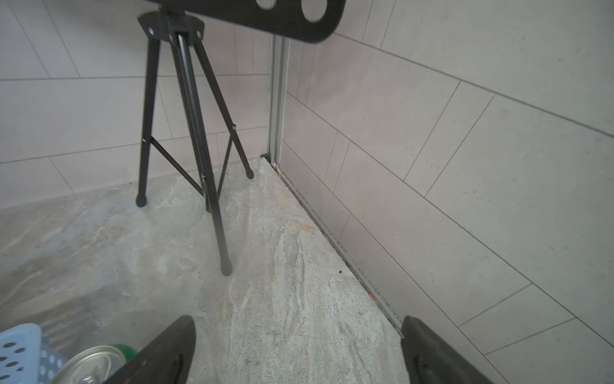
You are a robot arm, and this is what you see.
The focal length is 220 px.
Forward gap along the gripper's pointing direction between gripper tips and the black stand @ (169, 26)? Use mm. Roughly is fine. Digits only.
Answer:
246
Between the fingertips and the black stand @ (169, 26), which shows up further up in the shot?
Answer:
the black stand @ (169, 26)
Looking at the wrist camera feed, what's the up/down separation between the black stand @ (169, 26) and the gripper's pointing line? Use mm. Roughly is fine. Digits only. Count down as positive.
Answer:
-148
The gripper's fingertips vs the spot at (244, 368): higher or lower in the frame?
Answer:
higher
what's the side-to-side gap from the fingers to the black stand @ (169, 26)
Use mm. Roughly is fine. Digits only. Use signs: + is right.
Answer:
-151
